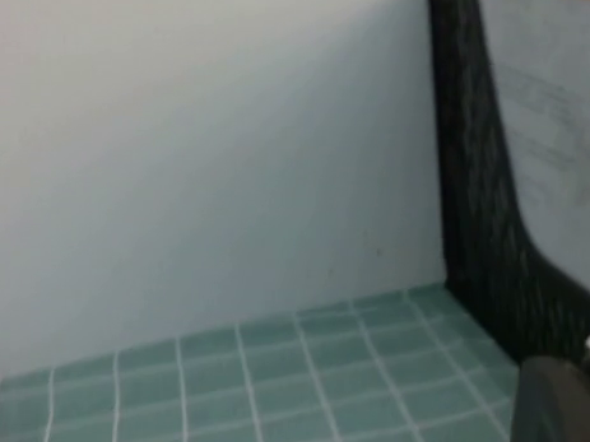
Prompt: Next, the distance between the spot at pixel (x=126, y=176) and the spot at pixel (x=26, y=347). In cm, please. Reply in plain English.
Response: The segment joining the spot at pixel (x=126, y=176) and the spot at pixel (x=26, y=347) has a length of 16.2 cm.

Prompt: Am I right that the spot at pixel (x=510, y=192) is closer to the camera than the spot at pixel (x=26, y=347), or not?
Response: yep

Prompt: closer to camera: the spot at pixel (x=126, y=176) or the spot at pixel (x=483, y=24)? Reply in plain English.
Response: Of the spot at pixel (x=126, y=176) and the spot at pixel (x=483, y=24), the shallower in depth is the spot at pixel (x=483, y=24).

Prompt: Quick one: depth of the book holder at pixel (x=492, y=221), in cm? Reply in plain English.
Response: Relative to the camera, the book holder at pixel (x=492, y=221) sits at a depth of 54.6 cm.

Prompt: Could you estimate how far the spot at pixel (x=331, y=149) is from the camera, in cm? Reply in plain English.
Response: Looking through the camera, the spot at pixel (x=331, y=149) is about 60.6 cm away.

